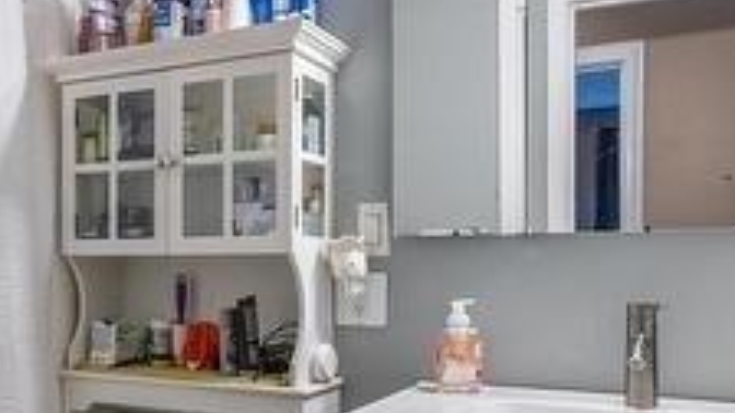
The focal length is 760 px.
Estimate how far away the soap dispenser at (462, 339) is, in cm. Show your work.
Opposite edges: (460, 298), (459, 392)
Physical size ≈ 17.5 cm
Apparent size = √((460 - 459)² + (392 - 298)²) = 94 px
Distance from the camera = focal length · physical size / apparent size = 760 · 17.5 / 94 = 141.5 cm
